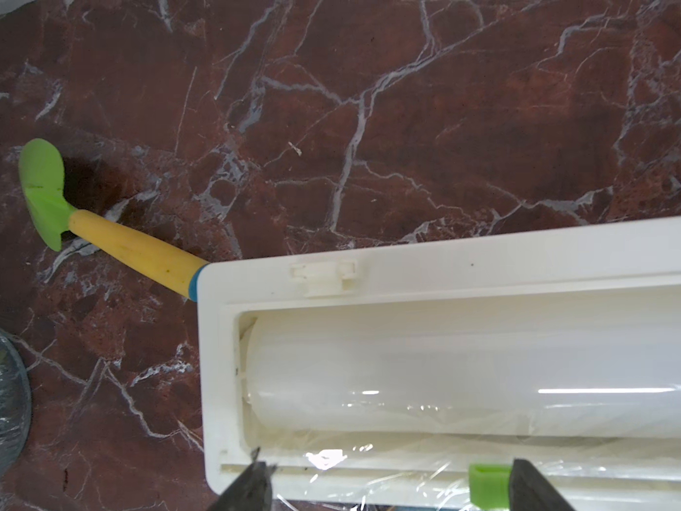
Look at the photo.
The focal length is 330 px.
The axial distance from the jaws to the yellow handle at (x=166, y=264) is 13 centimeters.
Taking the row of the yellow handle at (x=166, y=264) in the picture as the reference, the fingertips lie below it.
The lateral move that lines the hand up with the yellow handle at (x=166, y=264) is 14 centimeters to the left.
